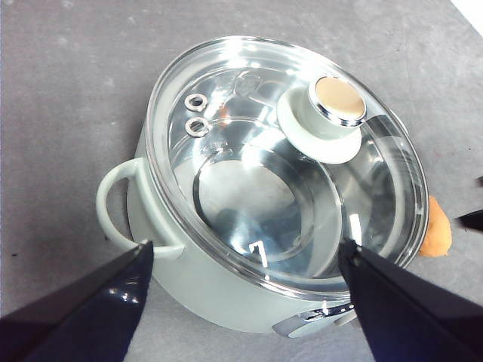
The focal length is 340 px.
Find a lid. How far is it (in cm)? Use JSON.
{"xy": [270, 210], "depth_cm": 38.2}
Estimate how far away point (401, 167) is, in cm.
32.0
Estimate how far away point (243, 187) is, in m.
0.39
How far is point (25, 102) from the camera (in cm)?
37.1
